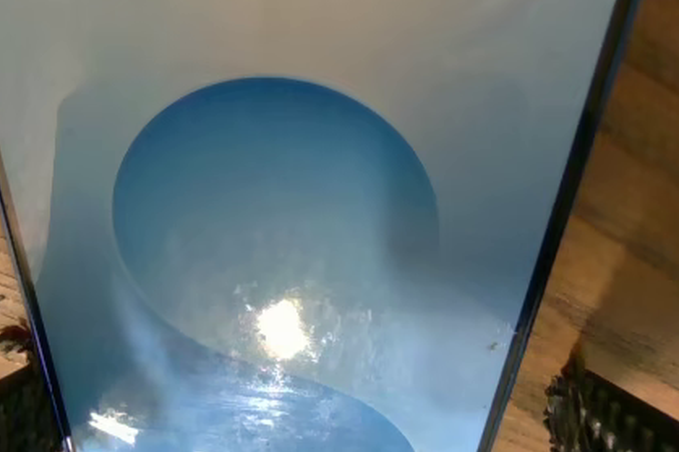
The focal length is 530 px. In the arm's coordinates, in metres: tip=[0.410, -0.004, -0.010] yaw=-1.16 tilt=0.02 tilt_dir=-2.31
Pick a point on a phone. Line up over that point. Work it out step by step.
Phone: pixel (289, 94)
Going straight down, the gripper lands at: (308, 395)
Offset right in the picture ≈ -0.003 m
Offset up in the picture ≈ 0.056 m
Picture right, in the arm's axes = (cos(yaw), sin(yaw)) = (cos(-1.16), sin(-1.16)) = (0.399, -0.917)
Picture up, in the arm's axes = (-sin(yaw), cos(yaw)) = (0.917, 0.399)
Move = offset right · picture right + offset up · picture up = -0.003 · (0.399, -0.917) + 0.056 · (0.917, 0.399) = (0.050, 0.025) m
New position = tip + move = (0.410, -0.004) + (0.050, 0.025) = (0.460, 0.021) m
Distance to move = √(0.050² + 0.025²) = 0.056 m
Lined up to begin with (within 0.02 m)? 0.056 ≥ 0.02, so no
